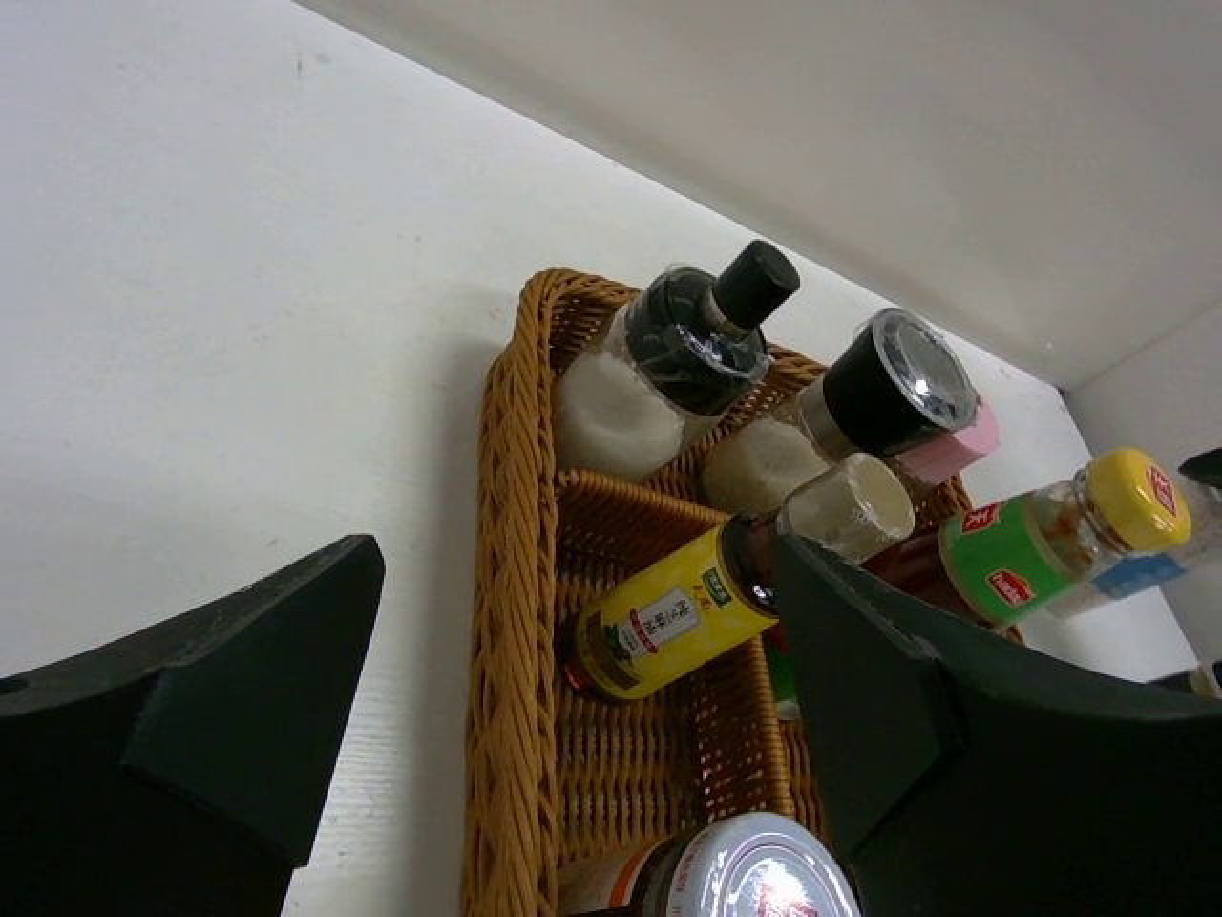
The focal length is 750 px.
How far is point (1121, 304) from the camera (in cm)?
75.4
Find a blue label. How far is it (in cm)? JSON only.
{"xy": [1159, 572], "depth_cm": 50.1}
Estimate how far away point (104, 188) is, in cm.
32.2
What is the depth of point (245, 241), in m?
0.345
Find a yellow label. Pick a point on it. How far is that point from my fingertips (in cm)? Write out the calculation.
Where the fingertips would meet: pixel (573, 552), depth ≈ 14.9 cm
Yellow label: pixel (676, 616), depth ≈ 25.4 cm
Forward = object depth − fingertip depth = 25.4 − 14.9 = 10.5 cm
Right of the fingertips ≈ 3.2 cm
Down from the fingertips ≈ 3.3 cm
Distance = √(forward² + right² + down²) = √(10.5² + 3.2² + 3.3²) = 11.5 cm
